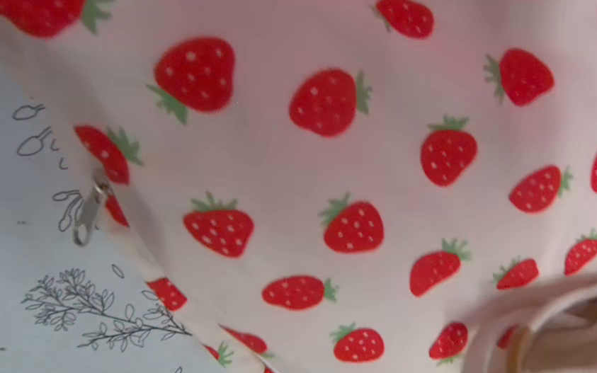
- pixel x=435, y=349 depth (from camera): 5in
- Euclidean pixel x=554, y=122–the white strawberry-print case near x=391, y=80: 2in
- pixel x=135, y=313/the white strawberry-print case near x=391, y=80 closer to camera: the white strawberry-print case near x=391, y=80
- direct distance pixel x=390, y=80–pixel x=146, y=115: 2in
